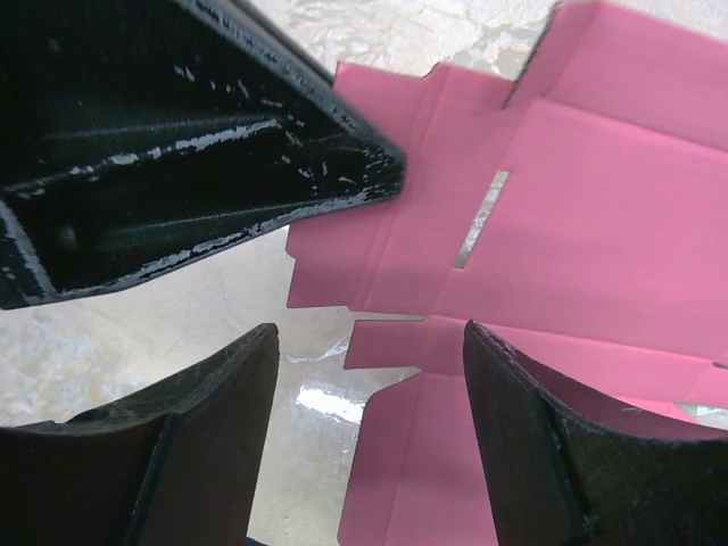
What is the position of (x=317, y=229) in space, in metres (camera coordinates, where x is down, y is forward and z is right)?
(-0.014, 0.120, -0.015)

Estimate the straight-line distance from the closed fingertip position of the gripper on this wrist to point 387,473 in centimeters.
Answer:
6.5

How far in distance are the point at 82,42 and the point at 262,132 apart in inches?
1.22

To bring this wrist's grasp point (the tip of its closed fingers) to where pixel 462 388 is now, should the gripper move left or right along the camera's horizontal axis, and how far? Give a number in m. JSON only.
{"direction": "right", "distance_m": 0.036}

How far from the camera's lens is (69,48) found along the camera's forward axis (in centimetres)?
6.7

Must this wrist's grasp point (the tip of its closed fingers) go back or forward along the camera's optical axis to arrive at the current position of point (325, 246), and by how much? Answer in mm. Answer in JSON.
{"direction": "back", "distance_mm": 24}

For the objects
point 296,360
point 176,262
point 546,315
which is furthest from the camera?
point 296,360

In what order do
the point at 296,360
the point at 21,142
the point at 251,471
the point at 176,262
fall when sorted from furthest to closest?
1. the point at 296,360
2. the point at 251,471
3. the point at 176,262
4. the point at 21,142

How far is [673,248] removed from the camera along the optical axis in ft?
0.451

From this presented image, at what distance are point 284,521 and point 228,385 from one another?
18.6 cm

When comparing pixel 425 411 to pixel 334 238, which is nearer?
pixel 334 238

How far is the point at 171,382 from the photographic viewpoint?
0.094 metres

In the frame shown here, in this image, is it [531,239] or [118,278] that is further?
[531,239]

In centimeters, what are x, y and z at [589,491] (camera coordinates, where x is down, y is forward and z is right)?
(3.1, 6.4, 3.2)

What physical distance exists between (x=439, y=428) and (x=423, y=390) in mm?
18

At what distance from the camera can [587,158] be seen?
11.6 cm

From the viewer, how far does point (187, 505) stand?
79mm

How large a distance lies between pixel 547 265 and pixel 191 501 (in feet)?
0.374

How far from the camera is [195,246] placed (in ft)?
0.300

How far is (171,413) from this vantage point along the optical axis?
0.248ft

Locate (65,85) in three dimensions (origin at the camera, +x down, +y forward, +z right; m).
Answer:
(-0.031, 0.070, -0.049)

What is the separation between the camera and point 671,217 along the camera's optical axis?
0.130 metres

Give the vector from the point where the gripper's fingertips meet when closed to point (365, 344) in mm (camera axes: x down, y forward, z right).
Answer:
(4, 5, -1)

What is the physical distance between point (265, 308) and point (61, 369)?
0.502ft

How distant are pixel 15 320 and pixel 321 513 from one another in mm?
251

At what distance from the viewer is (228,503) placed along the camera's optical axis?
0.101 m

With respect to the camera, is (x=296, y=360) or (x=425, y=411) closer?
(x=425, y=411)
